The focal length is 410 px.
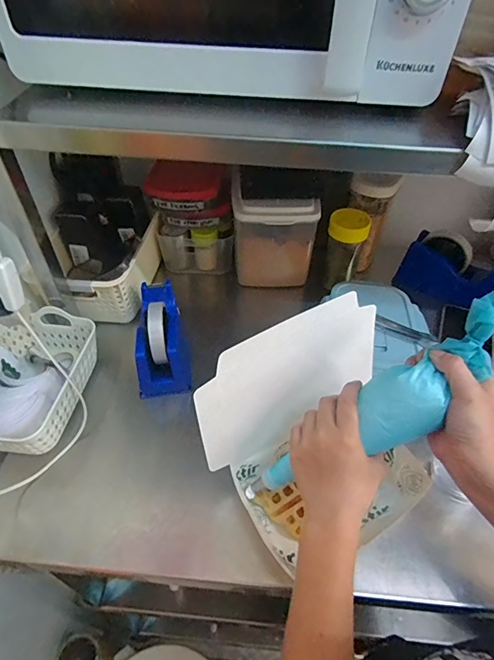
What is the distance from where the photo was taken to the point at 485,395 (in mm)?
347

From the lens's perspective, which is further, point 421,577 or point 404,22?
point 421,577

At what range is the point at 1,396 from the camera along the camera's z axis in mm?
509

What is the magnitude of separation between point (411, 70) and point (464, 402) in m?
0.319

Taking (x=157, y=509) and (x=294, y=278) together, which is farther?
(x=294, y=278)

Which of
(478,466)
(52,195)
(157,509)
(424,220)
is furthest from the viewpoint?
(424,220)

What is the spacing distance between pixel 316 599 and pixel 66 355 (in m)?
0.454

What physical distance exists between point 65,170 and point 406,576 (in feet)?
2.348

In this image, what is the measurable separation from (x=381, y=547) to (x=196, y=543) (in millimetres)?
206

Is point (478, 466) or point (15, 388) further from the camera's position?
point (15, 388)

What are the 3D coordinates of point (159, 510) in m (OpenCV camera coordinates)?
(-0.104, 0.214, 0.483)

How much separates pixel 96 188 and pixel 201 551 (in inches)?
22.16

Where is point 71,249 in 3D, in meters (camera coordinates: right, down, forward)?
(-0.303, -0.138, 0.700)

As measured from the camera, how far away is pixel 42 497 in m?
0.504

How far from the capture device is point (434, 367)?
1.202 ft

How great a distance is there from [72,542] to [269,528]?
247 mm

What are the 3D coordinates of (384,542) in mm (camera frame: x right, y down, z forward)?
(153, 236, 452)

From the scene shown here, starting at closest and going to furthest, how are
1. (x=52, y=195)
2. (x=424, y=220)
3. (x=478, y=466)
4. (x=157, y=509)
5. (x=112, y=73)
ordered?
1. (x=478, y=466)
2. (x=112, y=73)
3. (x=157, y=509)
4. (x=52, y=195)
5. (x=424, y=220)

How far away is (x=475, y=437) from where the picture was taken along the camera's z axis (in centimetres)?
34.3

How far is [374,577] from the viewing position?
428 millimetres

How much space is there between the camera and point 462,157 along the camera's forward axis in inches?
14.95

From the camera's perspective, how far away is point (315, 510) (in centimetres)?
36.6

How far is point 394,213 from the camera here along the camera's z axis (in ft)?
2.463
